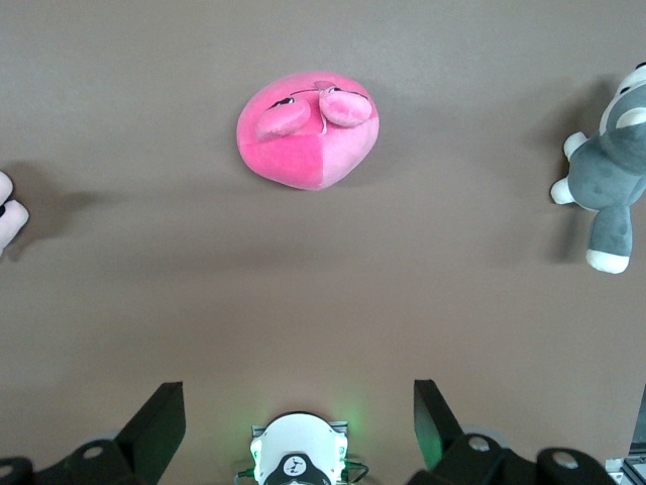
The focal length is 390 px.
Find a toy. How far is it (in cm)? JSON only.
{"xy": [308, 126], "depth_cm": 43.8}
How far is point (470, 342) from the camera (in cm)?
71.2
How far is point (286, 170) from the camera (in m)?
0.492
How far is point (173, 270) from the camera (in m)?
0.655
